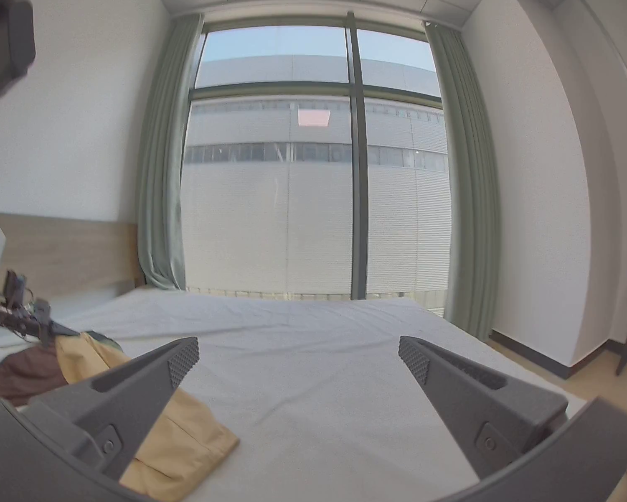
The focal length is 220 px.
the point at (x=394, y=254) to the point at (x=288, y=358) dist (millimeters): 1092
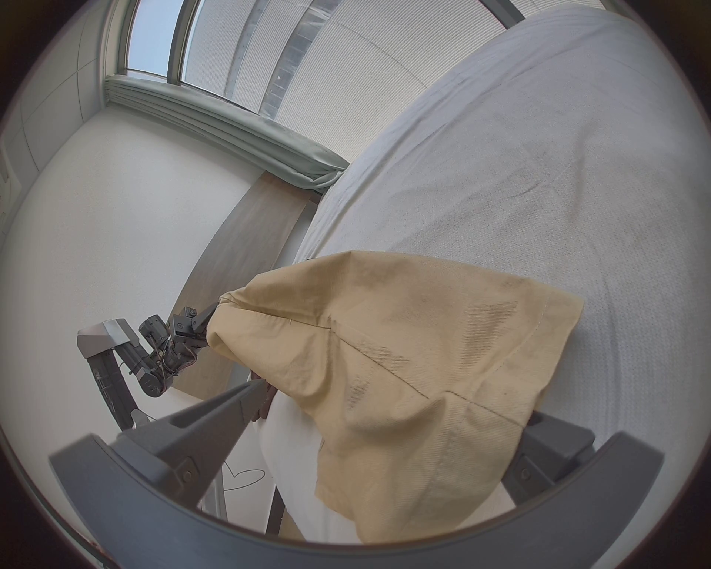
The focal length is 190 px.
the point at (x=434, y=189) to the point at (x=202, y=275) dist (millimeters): 1087
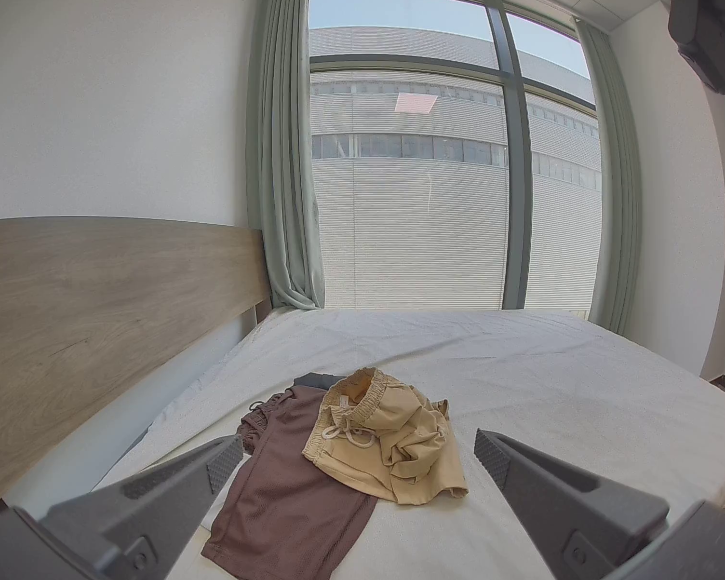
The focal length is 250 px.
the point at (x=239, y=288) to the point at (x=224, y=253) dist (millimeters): 184
